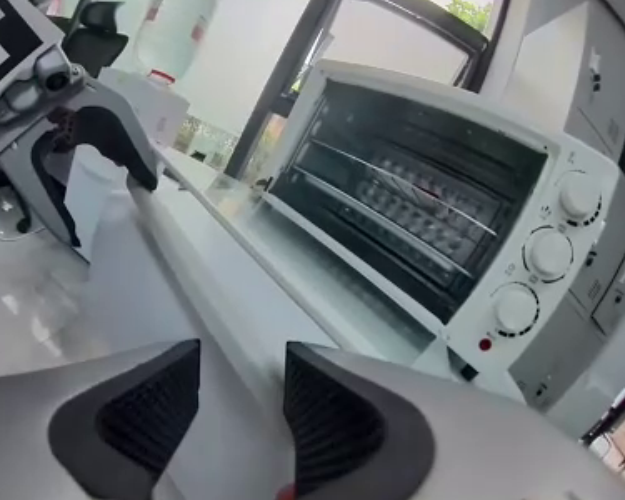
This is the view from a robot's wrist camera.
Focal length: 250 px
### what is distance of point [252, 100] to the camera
46.2 inches

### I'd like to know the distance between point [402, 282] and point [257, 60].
52.9 inches

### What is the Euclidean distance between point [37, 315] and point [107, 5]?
58.3 inches

